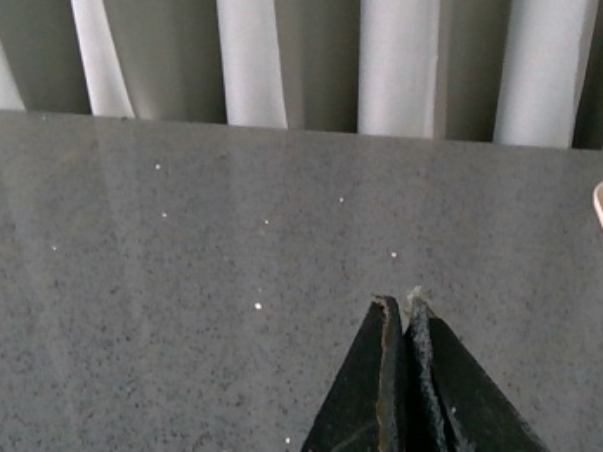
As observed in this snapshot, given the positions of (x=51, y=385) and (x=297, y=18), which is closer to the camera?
(x=51, y=385)

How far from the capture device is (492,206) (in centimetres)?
56.1

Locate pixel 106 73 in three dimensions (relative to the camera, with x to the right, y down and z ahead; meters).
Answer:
(-0.187, -0.147, 0.663)

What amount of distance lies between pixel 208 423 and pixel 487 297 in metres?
0.204

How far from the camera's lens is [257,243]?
0.524m

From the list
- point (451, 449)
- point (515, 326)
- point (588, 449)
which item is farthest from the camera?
point (515, 326)

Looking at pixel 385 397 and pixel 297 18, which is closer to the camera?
pixel 385 397

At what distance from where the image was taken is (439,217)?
547 mm

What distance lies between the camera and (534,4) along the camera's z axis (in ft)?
1.836

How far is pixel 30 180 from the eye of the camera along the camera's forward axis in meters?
0.604

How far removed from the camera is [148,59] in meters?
0.659

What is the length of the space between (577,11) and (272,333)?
360mm

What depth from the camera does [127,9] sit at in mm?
615

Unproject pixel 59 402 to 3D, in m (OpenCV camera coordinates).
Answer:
(-0.136, 0.099, 0.405)

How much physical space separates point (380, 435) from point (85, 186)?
558 mm

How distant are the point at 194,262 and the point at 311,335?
11.2cm

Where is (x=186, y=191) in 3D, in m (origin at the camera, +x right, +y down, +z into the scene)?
(-0.096, -0.030, 0.584)

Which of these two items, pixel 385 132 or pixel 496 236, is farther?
pixel 385 132

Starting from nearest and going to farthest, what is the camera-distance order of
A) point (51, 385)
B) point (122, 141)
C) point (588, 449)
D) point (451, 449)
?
point (451, 449) → point (588, 449) → point (51, 385) → point (122, 141)

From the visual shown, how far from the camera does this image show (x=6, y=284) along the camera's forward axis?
0.490 meters

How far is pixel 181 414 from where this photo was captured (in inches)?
15.55

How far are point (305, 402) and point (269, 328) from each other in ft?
0.210

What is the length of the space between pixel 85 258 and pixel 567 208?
0.379 m
